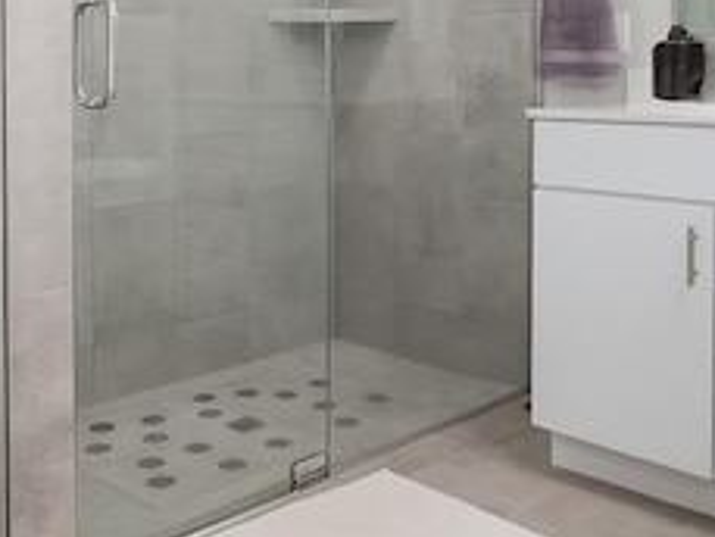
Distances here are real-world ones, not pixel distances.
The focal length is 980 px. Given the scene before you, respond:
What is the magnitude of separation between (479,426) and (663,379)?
74cm

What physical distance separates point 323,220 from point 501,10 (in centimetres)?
87

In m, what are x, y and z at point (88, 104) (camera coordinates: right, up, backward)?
(-0.54, 0.33, -1.96)

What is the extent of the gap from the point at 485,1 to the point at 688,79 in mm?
634

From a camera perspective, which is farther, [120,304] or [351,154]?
[351,154]

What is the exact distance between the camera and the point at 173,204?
2.19m

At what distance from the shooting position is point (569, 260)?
2.39 m

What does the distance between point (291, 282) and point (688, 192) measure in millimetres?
974

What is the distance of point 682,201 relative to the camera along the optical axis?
215 cm

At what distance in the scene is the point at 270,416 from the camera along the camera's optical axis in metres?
2.46

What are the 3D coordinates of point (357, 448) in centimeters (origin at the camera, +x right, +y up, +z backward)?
(0, -45, -263)

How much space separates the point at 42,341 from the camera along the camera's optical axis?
6.18 ft

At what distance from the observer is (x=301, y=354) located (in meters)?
2.51

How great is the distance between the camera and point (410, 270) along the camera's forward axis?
2.82m

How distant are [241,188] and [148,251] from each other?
30 cm

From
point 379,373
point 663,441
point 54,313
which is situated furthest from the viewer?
point 379,373

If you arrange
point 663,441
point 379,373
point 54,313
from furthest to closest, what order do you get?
point 379,373 > point 663,441 > point 54,313

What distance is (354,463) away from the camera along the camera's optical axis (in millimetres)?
2614

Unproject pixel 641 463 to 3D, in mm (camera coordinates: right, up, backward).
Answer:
(670, -446, -2389)

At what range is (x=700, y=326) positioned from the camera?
85.2 inches

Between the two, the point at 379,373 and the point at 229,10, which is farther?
the point at 379,373

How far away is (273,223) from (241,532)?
0.70 metres
